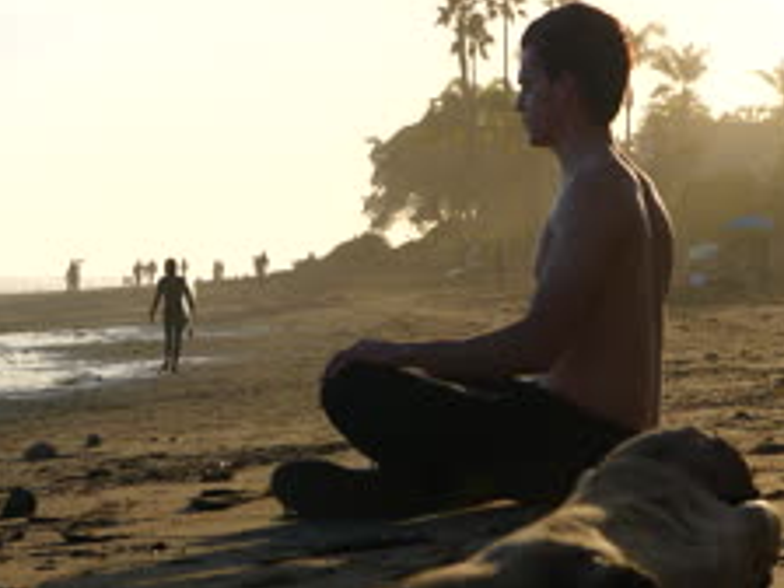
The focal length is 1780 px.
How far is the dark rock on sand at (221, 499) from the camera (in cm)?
805.9
